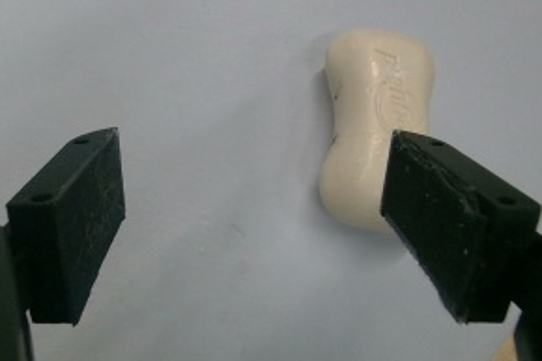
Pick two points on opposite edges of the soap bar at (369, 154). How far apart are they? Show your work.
True span ≈ 8.6 cm
Edges: (361, 227), (384, 32)
Apparent span = √((384 − 361)² + (227 − 32)²) = 196 px
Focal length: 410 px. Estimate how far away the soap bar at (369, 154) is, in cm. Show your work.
Depth = focal length × true span ÷ apparent span = 410 × 8.6 ÷ 196 = 18.0 cm
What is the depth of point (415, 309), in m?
0.17
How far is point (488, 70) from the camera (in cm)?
21.7
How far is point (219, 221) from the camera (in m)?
0.17
